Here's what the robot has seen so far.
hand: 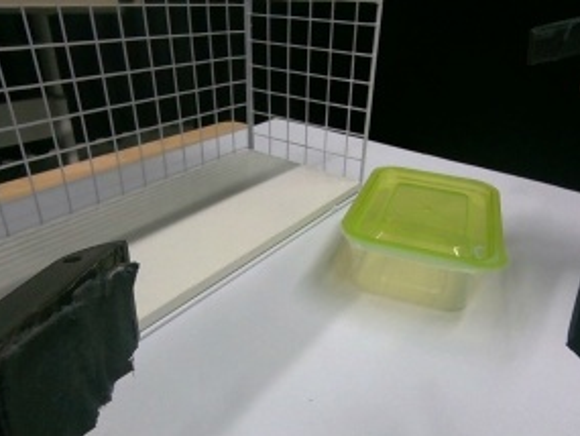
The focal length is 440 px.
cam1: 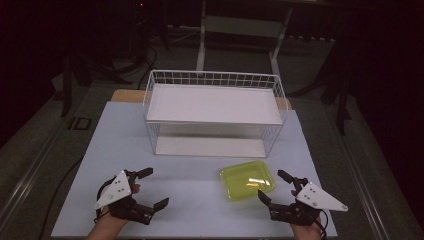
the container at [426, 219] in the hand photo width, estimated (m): 0.110
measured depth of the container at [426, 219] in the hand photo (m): 0.341
